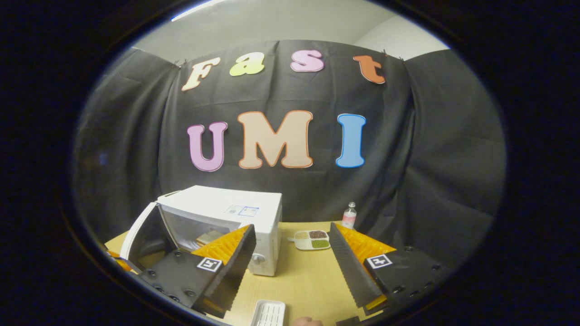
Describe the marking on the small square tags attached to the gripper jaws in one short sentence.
Each tag has a black-and-white, blocky fiducial-style pattern.
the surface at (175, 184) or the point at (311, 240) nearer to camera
the point at (311, 240)
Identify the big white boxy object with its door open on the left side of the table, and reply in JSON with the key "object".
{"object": "microwave oven"}
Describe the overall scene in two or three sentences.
A fisheye view shows a light wooden tabletop with a white microwave-like appliance, its door open, plus a small bottle and a couple of light-coloured trays or dishes. Two dark gripper jaws with orange parts reach in from the lower left and right. Behind the table, a black cloth backdrop carries large colourful letters reading "Fast UMI".
